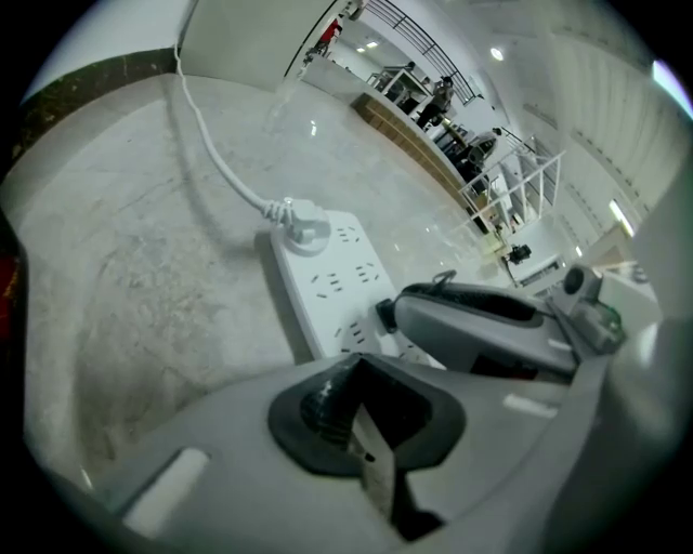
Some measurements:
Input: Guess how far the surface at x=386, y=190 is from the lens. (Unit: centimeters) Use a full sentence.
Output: The surface at x=386, y=190 has a depth from the camera of 37.4 centimeters.
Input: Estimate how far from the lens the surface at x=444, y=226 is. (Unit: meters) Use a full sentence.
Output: The z-distance from the camera to the surface at x=444, y=226 is 0.577 meters.
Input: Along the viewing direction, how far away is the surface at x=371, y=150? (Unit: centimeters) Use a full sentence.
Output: Relative to the camera, the surface at x=371, y=150 sits at a depth of 51.7 centimeters.
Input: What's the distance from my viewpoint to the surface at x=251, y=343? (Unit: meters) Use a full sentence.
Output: The surface at x=251, y=343 appears at a camera distance of 0.098 meters.
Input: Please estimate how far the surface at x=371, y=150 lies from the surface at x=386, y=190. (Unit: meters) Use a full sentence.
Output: The 3D distance between the surface at x=371, y=150 and the surface at x=386, y=190 comes to 0.290 meters.
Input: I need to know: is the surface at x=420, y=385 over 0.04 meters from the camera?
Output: yep
